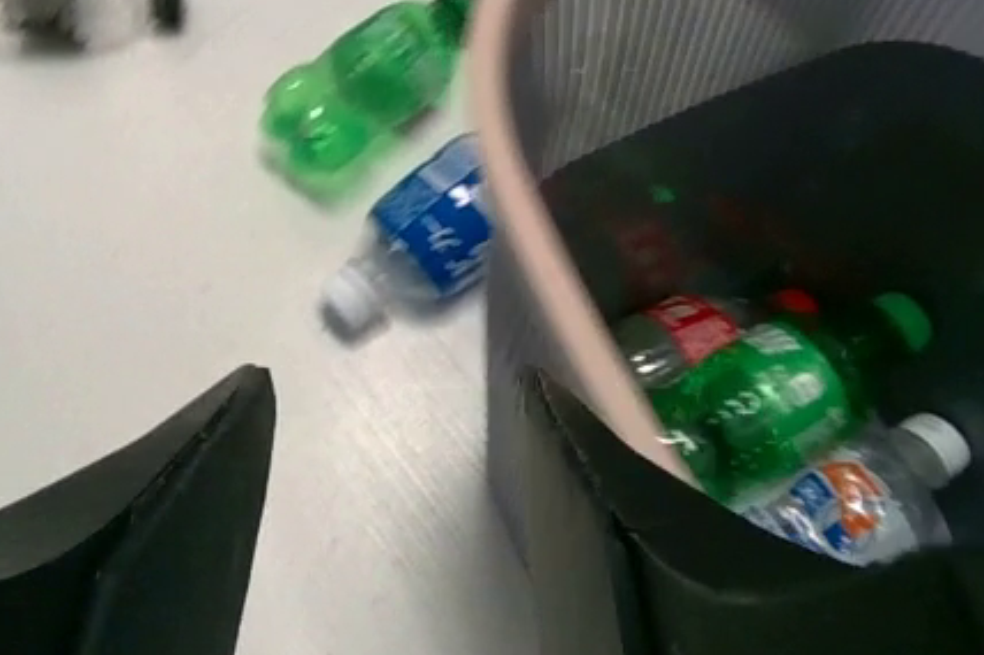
Along where the gripper points, the separation between its tips and the blue label at (428,217) is 0.23 metres.
With respect to the gripper tips, the lateral displacement of the bin at (833,40) is 0.14 metres to the right.
In this image, the green bottle at (336,109) sits on the gripper's left.
